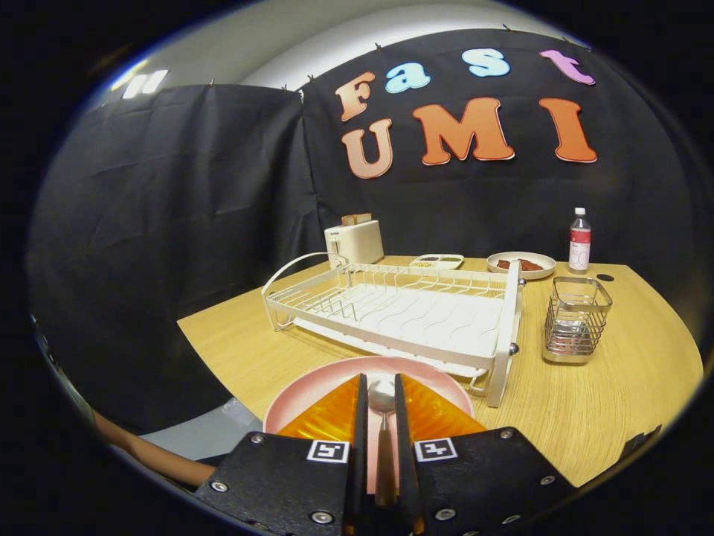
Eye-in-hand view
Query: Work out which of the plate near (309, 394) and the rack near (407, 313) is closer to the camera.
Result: plate
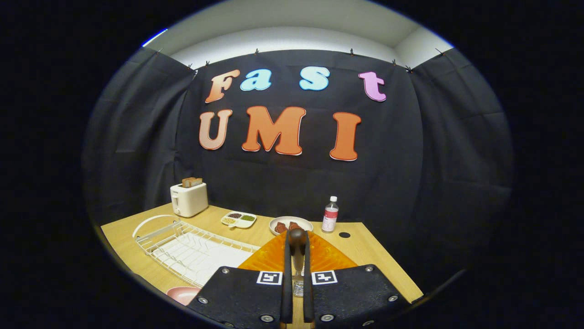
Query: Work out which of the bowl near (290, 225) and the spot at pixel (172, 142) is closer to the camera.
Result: bowl near (290, 225)
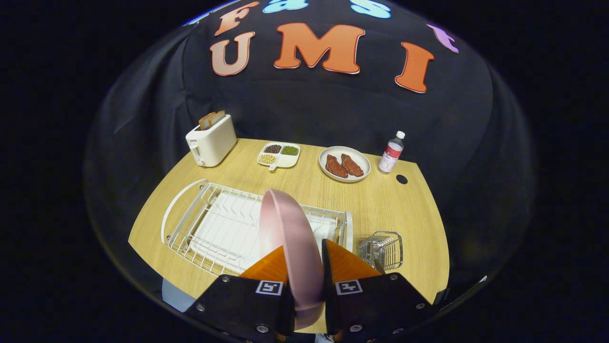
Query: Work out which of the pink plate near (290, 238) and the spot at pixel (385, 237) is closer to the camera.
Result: pink plate near (290, 238)
